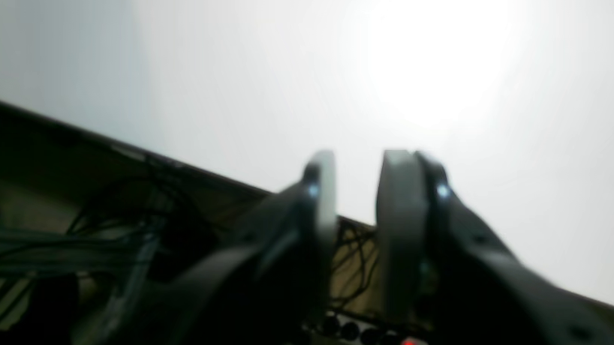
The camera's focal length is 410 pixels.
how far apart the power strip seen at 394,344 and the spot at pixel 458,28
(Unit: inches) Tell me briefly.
roughly 28.0 inches
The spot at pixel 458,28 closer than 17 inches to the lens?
Yes
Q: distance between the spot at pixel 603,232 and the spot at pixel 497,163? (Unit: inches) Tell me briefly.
Just about 2.4 inches.
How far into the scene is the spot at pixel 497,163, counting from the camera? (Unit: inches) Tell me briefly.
About 7.8 inches.
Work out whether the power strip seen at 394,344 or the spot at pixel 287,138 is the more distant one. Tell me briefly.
The power strip seen at 394,344, it's more distant.
